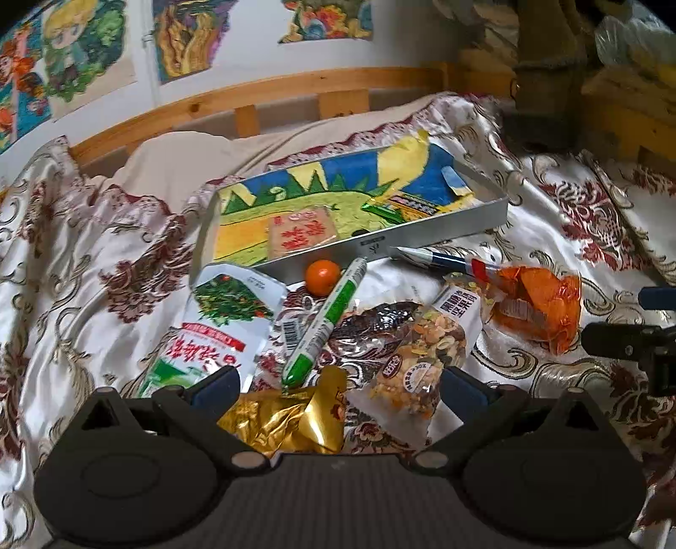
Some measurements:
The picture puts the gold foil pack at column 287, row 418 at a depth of 0.190 meters.
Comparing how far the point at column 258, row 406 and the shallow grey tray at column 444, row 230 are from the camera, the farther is the shallow grey tray at column 444, row 230.
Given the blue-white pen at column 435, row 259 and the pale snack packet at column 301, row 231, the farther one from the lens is the pale snack packet.
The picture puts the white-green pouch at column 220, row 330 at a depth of 0.234 meters.
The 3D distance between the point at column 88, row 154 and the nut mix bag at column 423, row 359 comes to 0.779 meters.
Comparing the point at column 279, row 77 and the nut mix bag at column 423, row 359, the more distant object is the point at column 279, row 77.
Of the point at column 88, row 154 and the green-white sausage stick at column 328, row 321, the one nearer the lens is the green-white sausage stick at column 328, row 321.
